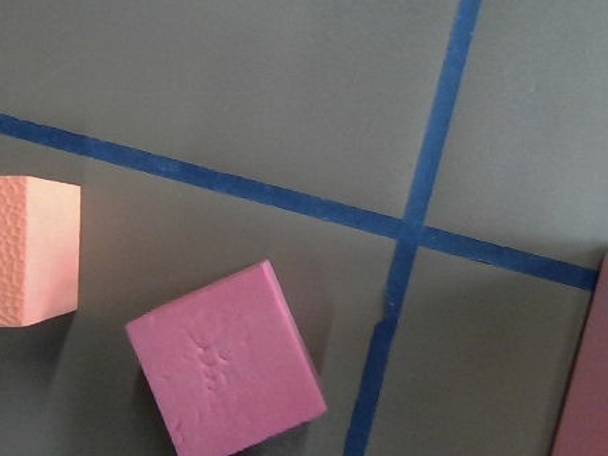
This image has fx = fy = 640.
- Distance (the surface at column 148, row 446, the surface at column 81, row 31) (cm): 21
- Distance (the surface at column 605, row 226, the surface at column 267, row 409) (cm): 18
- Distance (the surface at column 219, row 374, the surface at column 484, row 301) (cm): 13
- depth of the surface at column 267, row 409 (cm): 25
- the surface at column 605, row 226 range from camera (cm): 31
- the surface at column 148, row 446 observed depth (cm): 31
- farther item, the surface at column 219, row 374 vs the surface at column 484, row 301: surface at column 484, row 301
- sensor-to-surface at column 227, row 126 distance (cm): 31
